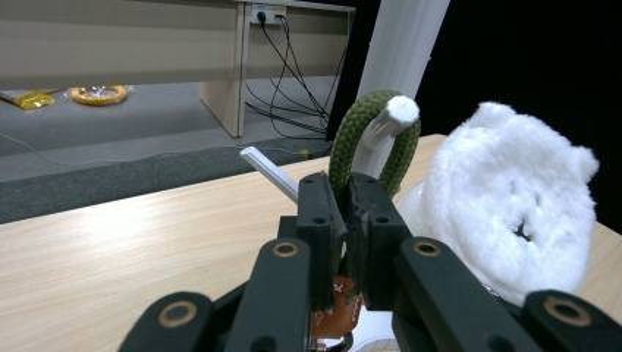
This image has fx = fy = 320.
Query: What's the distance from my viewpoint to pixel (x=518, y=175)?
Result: 8.8 inches
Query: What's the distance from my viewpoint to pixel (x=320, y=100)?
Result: 78.4 inches
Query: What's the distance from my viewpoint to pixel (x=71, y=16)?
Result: 41.6 inches
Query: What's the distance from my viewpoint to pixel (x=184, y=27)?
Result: 49.4 inches
